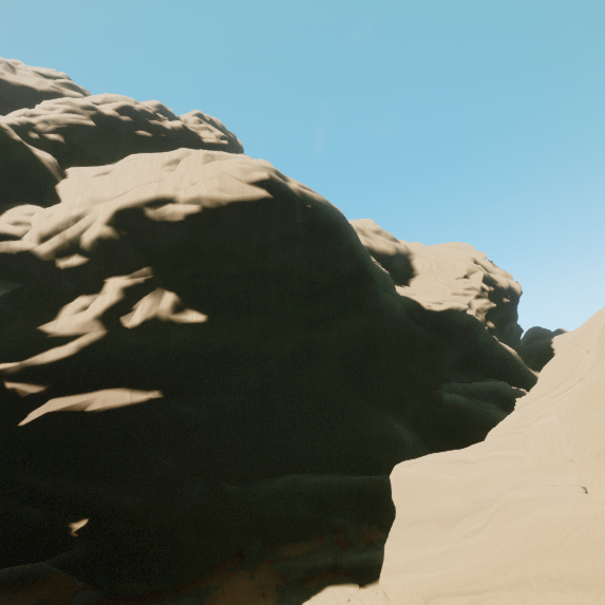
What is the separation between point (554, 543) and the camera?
4.58 m

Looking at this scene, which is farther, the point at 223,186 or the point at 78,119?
the point at 78,119

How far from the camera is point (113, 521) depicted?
18.7 meters

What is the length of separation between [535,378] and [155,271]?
5564cm

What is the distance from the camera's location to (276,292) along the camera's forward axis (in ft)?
104

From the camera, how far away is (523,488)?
646cm

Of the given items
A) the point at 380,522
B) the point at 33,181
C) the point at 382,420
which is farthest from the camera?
the point at 33,181

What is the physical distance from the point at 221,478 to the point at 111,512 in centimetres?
725

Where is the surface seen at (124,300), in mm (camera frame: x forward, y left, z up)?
(24948, 13367, 165)

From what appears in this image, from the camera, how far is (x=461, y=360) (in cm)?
4987

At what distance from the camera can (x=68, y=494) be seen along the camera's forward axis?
18017 mm

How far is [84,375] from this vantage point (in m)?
22.4

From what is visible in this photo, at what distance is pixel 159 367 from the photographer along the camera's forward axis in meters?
24.3

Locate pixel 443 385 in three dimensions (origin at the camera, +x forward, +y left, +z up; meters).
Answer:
(38.46, -15.93, -9.41)

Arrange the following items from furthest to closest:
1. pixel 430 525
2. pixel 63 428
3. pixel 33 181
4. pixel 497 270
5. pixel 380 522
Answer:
pixel 497 270
pixel 33 181
pixel 380 522
pixel 63 428
pixel 430 525

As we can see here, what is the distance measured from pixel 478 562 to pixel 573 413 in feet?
9.49

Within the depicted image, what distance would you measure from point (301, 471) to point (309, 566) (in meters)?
5.79

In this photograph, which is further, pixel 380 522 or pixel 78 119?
pixel 78 119

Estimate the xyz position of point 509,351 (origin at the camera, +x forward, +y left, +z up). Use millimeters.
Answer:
(53764, -32414, -7616)

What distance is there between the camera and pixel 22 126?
38.3 meters

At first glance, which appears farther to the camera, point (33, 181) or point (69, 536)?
point (33, 181)

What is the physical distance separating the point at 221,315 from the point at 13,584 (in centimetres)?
2320

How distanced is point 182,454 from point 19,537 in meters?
9.86
